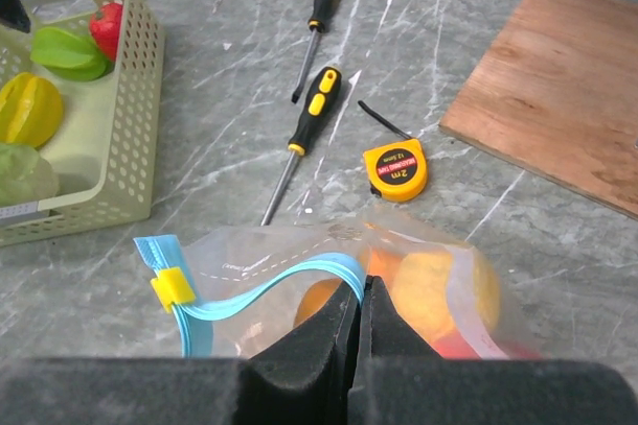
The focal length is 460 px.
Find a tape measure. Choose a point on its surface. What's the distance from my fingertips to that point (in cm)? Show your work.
Where the fingertips would meet: pixel (362, 283), depth ~ 14.9 cm
Tape measure: pixel (395, 161), depth ~ 43.4 cm
Ahead = object depth - fingertip depth = 43.4 - 14.9 = 28.5 cm
Right of the fingertips ~ 2.0 cm
Down from the fingertips ~ -8.1 cm
Straight-line distance = sqrt(ahead**2 + right**2 + down**2) = sqrt(28.5**2 + 2.0**2 + (-8.1)**2) = 29.7 cm
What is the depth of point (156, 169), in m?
0.503
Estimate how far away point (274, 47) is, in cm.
54.1
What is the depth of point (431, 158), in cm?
45.3
